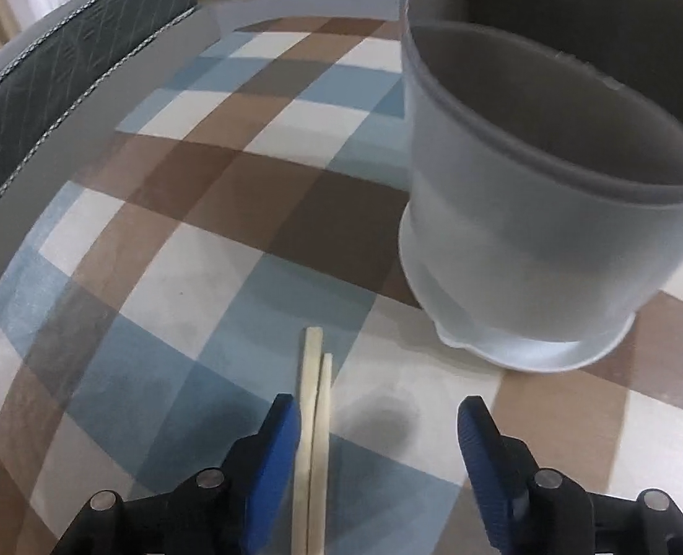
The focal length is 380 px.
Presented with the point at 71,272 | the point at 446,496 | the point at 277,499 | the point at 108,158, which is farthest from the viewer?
the point at 108,158

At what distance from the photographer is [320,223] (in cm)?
19.5

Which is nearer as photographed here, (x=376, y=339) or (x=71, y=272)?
(x=376, y=339)

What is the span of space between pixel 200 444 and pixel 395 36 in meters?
0.363

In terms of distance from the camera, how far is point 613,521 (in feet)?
0.175

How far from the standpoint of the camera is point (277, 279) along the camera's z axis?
7.09 inches

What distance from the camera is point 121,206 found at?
0.749 feet

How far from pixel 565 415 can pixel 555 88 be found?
125mm

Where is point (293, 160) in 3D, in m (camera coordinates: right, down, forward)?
(-0.030, -0.071, 0.224)

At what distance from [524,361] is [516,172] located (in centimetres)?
8.8

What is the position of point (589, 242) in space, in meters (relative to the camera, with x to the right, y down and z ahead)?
(0.053, -0.008, 0.069)

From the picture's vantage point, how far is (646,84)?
0.072m

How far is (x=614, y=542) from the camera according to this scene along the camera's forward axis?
0.051m

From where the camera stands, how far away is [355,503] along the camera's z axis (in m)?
0.124

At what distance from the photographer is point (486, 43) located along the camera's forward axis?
76 millimetres

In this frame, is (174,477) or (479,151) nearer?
(479,151)

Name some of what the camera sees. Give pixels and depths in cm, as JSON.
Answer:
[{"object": "smooth grey round holder", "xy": [556, 222], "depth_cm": 7.0}, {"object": "pale chopsticks", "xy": [313, 495], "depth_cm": 12.5}]

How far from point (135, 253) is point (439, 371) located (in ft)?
0.591
